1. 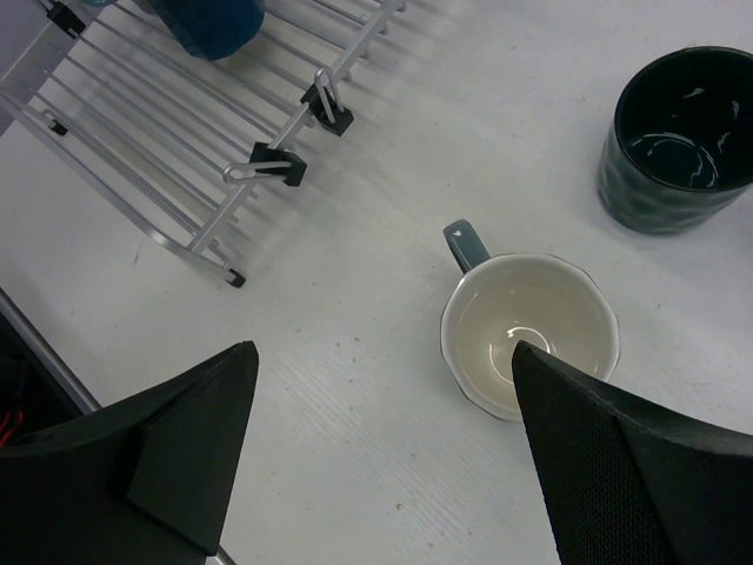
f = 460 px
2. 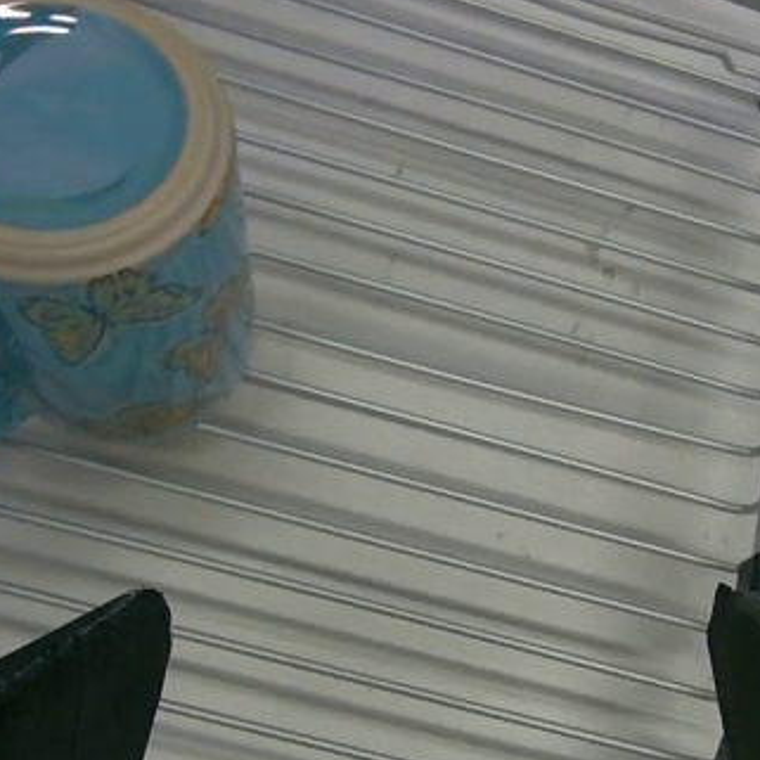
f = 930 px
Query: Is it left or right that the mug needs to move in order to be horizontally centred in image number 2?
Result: right
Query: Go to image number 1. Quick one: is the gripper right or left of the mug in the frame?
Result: left
